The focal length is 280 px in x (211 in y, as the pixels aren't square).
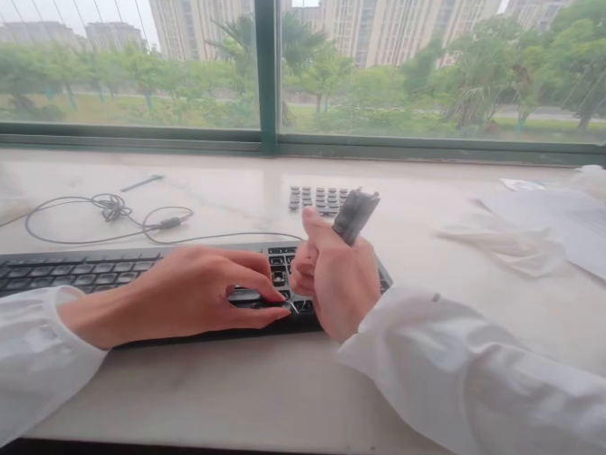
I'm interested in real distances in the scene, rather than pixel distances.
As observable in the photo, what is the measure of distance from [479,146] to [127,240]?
2.912 ft

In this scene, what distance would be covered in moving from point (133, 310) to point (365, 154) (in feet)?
2.434

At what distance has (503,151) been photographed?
78.4cm

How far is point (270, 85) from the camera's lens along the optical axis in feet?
2.027

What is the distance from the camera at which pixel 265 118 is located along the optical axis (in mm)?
685

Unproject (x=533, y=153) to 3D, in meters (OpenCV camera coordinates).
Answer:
(0.642, -0.272, 0.780)

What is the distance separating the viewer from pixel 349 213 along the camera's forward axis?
20.7 centimetres

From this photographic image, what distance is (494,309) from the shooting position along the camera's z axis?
0.269 metres

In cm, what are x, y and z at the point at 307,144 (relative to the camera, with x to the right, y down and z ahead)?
(1.3, -30.8, 78.1)

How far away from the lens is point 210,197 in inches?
19.72

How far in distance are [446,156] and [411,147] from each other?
0.342 ft

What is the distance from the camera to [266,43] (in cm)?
57.7

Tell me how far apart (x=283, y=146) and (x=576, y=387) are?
30.43 inches

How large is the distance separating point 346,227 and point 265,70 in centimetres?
60.5

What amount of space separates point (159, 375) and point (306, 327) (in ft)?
0.381

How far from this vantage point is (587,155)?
0.770 m

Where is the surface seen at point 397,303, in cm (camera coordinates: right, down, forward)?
(5.9, 6.2, 17.3)

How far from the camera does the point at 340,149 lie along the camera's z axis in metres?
0.779
